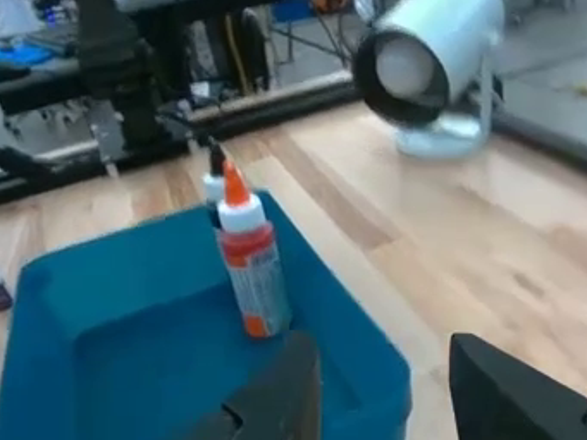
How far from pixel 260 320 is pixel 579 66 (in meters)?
3.620

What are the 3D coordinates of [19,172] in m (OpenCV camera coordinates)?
(-0.342, -0.058, 0.732)

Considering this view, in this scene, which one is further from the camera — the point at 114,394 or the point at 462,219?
the point at 462,219

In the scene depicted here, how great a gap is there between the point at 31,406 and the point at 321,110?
23.20 inches

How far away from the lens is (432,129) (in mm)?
622

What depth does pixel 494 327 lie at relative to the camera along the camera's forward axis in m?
0.353

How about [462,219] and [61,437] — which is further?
[462,219]

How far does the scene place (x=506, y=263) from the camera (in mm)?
410

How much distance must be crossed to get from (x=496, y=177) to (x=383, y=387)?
322 millimetres

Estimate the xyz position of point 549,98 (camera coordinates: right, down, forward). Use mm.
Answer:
(1404, -662, 3007)

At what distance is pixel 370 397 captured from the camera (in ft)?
0.984

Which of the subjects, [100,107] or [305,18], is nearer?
[100,107]

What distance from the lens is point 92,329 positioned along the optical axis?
0.439 meters

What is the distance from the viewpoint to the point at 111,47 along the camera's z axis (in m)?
0.691

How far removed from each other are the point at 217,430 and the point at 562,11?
519.9cm

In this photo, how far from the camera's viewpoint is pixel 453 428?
0.289m

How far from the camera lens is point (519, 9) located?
4778mm

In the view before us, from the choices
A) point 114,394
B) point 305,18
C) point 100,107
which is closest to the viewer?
point 114,394

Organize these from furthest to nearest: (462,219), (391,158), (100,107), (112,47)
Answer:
(100,107) → (112,47) → (391,158) → (462,219)

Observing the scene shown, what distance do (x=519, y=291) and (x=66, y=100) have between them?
1043 mm

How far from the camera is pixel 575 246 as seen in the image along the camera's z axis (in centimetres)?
41.0

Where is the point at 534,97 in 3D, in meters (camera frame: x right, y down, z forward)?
(1.347, -0.685, 3.077)

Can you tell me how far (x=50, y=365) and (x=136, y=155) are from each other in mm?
418
